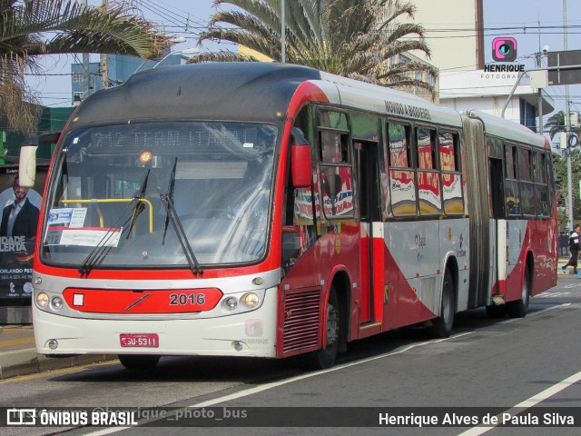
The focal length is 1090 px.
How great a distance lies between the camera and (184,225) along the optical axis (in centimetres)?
1074

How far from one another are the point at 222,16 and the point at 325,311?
59.7ft

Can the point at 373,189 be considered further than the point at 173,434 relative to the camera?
Yes

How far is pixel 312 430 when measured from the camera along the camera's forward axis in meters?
8.33

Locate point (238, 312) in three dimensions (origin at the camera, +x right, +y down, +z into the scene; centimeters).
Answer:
(-50, 90, 1048)

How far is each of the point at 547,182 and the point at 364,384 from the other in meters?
13.0

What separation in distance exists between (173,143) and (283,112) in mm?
1169

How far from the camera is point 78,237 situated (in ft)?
36.2

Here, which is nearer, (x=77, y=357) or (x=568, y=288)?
(x=77, y=357)

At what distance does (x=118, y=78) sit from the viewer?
6444 centimetres

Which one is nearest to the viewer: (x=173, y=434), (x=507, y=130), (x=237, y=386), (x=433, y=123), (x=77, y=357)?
(x=173, y=434)

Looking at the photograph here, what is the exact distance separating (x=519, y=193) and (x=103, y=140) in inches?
426

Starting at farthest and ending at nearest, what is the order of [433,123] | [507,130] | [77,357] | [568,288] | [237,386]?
[568,288], [507,130], [433,123], [77,357], [237,386]

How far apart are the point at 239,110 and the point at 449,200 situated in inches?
242

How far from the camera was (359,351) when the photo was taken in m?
14.6

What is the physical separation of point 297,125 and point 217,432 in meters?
4.19

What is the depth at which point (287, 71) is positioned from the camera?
12094 mm

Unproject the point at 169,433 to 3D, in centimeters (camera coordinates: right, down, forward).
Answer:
(-91, 162, 819)

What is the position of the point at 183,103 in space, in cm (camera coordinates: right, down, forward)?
(-111, -120, 1140)

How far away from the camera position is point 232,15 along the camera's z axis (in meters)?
28.7

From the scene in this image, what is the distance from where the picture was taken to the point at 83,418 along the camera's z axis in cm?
891

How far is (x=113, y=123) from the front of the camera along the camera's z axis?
452 inches
